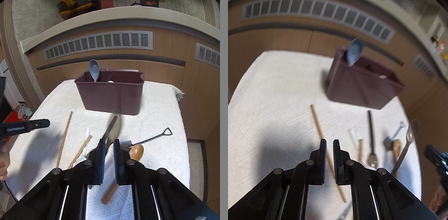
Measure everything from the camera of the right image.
From the black-handled knife at (370, 132) to point (276, 63) it is 33.2 centimetres.
Comparing point (247, 102) and the black-handled knife at (370, 132), the more distant object is the black-handled knife at (370, 132).
From where the picture was taken, point (276, 63) is about 25.8 centimetres away.
